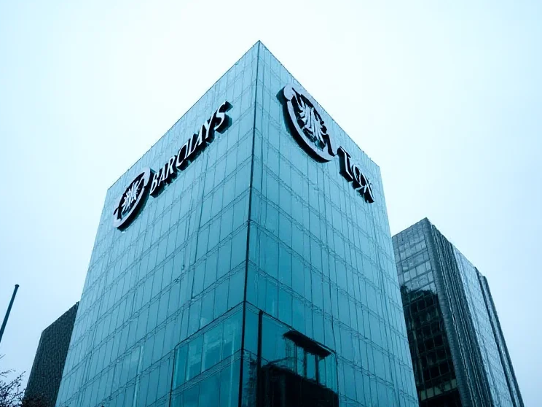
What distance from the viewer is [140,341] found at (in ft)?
144

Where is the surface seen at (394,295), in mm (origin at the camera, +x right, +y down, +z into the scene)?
(13220, 9785, 56160)

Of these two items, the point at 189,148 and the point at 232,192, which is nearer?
the point at 232,192

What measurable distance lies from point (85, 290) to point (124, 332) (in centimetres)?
1937

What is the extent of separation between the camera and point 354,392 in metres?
39.4

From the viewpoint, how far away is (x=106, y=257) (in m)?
61.6

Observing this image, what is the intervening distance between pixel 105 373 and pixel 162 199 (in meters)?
17.6

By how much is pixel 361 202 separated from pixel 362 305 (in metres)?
15.3

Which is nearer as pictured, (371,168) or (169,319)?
(169,319)

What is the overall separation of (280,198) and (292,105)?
13028mm

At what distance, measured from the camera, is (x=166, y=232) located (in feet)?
163

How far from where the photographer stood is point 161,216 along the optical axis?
172ft

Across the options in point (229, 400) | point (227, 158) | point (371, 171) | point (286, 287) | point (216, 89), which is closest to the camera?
point (229, 400)

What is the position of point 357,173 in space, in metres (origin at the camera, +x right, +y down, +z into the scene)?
(10.05, -3.52, 61.00)

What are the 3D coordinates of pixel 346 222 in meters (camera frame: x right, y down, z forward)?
(7.63, 1.95, 53.04)

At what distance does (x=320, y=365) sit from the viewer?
36.6 m

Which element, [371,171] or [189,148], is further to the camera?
[371,171]

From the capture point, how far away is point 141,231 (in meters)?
55.5

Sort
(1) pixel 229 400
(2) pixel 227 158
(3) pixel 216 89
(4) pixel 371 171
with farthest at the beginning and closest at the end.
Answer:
(4) pixel 371 171, (3) pixel 216 89, (2) pixel 227 158, (1) pixel 229 400

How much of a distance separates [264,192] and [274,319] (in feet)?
34.9

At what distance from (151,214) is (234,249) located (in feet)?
66.9

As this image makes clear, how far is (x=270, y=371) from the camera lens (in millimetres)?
32044

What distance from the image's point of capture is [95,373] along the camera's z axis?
49124 mm
